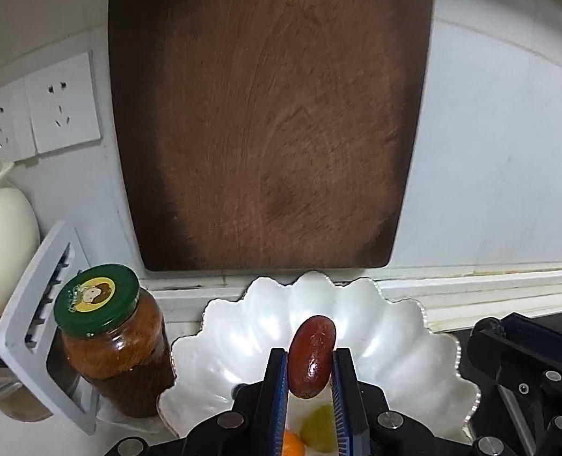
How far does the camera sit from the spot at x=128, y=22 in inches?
8.4 inches
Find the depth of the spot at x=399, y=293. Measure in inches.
15.7 inches
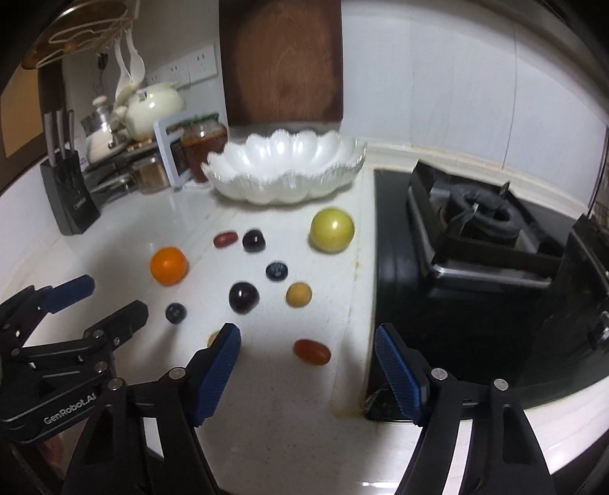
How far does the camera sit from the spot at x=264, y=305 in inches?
8.5 inches
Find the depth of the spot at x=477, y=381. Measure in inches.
5.2 inches
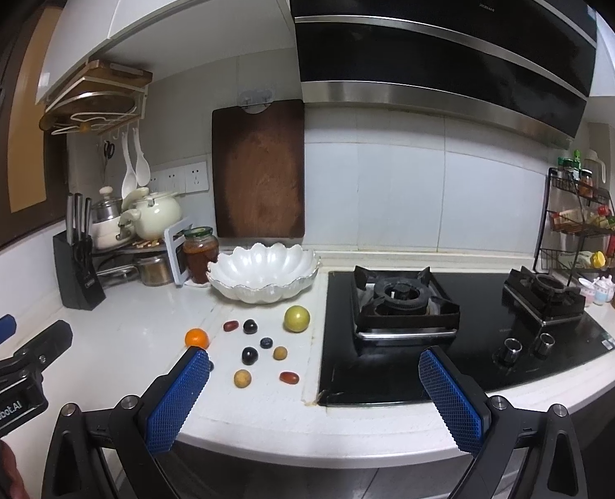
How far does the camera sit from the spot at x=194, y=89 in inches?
24.6 inches
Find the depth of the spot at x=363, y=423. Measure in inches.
10.4 inches
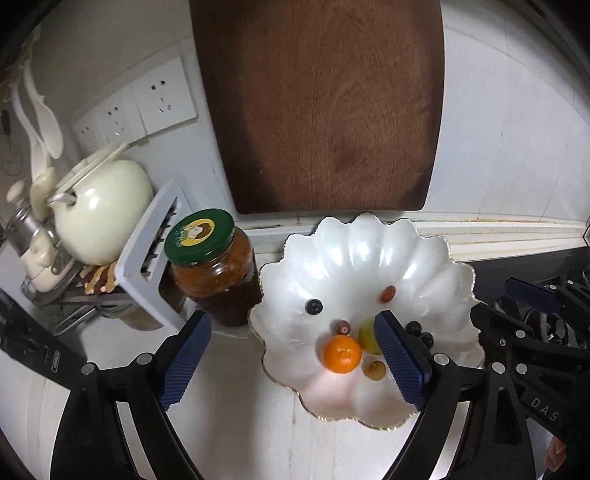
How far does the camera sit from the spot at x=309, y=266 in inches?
12.3 inches
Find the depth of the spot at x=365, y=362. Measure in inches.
9.2 inches
